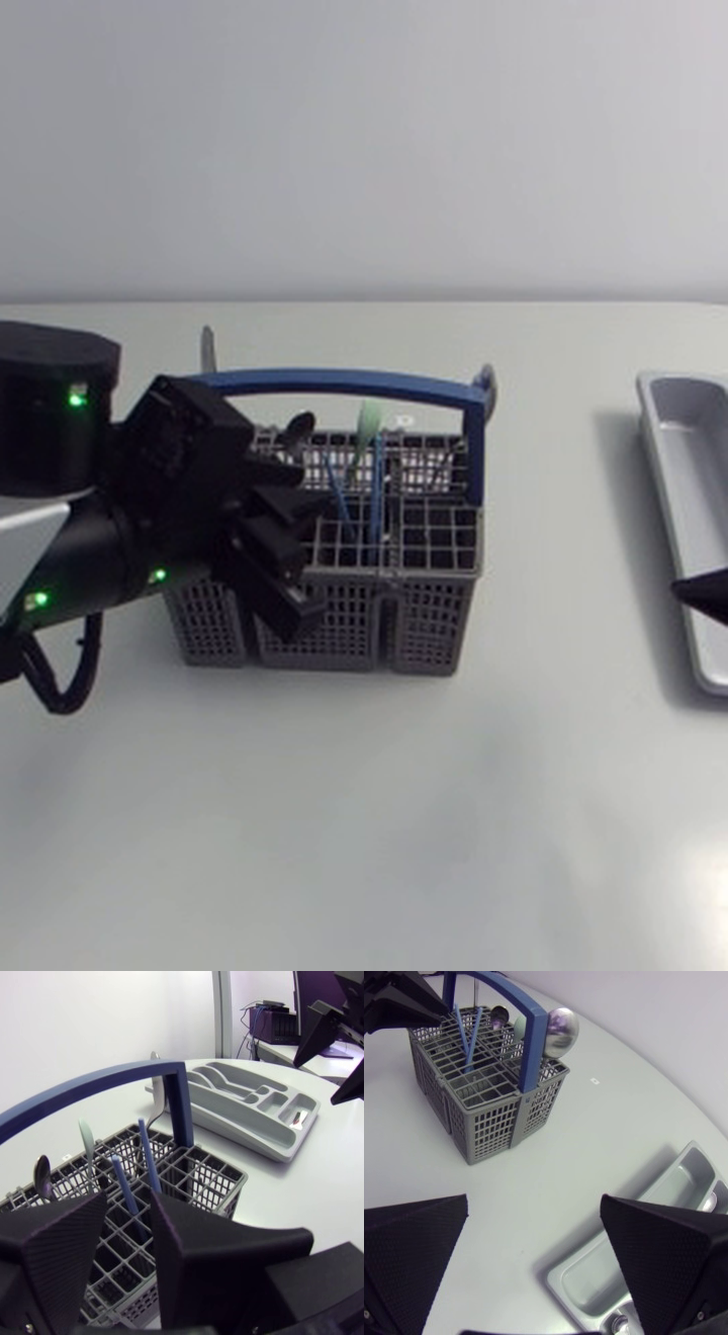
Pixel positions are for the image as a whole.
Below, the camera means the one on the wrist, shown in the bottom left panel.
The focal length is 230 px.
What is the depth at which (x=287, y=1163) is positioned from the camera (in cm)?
38.2

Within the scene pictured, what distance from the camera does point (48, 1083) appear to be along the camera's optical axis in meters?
0.57

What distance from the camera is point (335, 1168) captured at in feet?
1.20

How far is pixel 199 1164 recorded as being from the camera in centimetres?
20.2

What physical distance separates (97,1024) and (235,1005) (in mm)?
1203

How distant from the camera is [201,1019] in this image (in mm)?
1075

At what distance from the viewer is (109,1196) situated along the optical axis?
17.4cm

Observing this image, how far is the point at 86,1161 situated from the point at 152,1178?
0.300ft

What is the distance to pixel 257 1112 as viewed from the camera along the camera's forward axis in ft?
1.44

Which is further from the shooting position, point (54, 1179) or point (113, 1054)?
point (113, 1054)

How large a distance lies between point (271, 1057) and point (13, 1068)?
1.24 meters

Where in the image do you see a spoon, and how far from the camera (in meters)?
[43,1173], 0.156 meters

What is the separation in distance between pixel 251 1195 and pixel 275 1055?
41.69 inches

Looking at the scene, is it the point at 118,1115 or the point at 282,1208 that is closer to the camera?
the point at 282,1208

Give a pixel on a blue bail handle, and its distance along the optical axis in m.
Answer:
(55,1097), 0.099 m

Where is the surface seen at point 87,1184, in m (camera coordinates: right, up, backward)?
(-0.083, -0.029, -0.190)

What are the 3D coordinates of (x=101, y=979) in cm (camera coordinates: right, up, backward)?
(-23.9, 56.7, -55.7)

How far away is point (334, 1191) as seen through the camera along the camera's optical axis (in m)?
0.32

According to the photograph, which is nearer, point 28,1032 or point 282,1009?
point 28,1032
